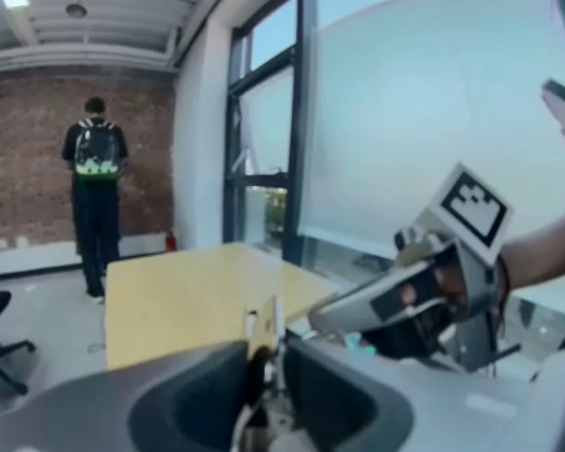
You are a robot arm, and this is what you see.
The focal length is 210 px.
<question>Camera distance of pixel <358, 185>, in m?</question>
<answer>1.005 meters</answer>
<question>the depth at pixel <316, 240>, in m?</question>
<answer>1.310 meters</answer>
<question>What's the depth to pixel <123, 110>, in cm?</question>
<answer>198.8 centimeters</answer>
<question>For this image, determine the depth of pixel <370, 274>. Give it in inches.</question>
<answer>42.2 inches</answer>
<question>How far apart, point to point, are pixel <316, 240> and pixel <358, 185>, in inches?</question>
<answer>17.9 inches</answer>
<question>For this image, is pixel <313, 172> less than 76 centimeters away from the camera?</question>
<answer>no</answer>
